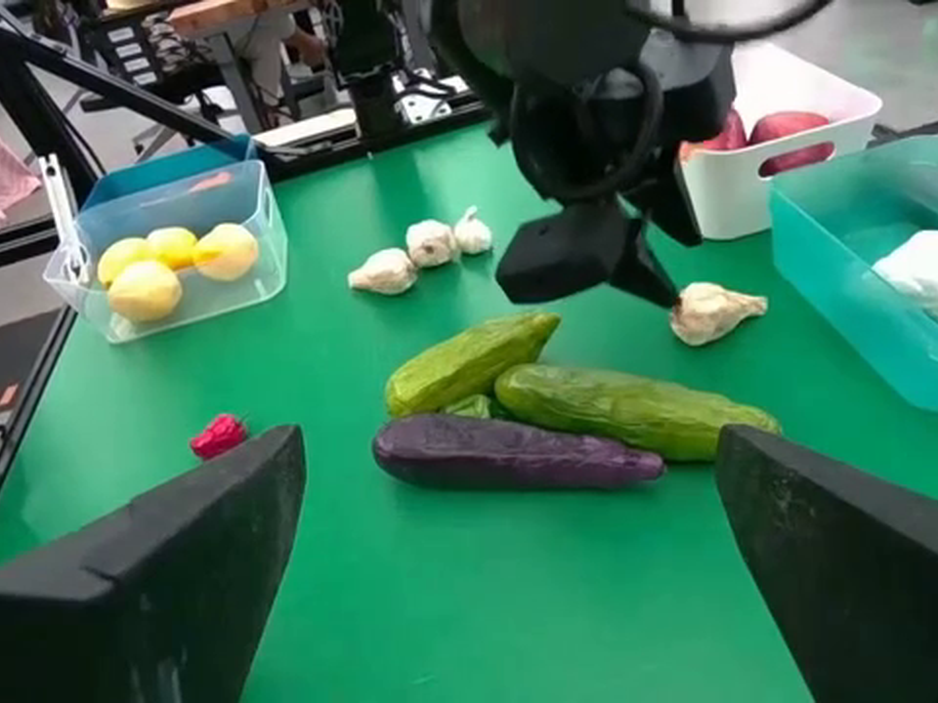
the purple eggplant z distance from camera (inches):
15
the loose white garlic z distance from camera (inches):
17
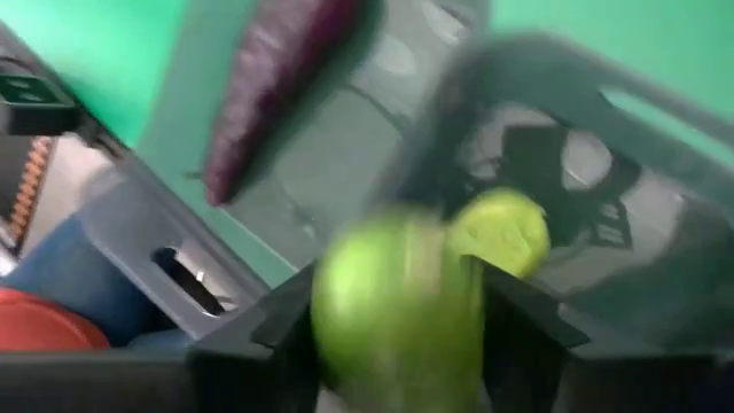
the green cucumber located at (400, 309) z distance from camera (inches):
3
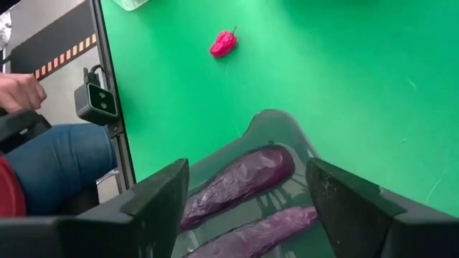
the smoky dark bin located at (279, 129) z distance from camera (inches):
8
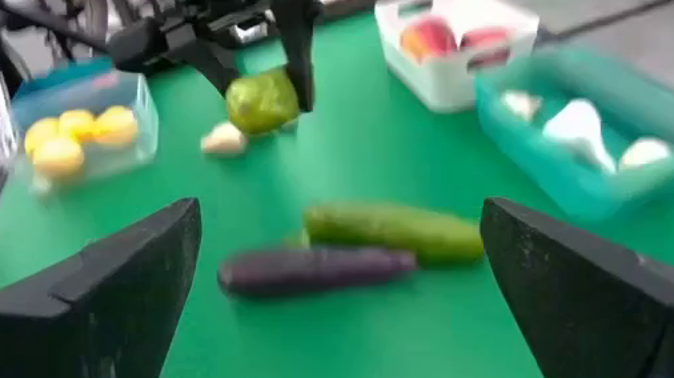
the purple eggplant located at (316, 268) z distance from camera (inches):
15
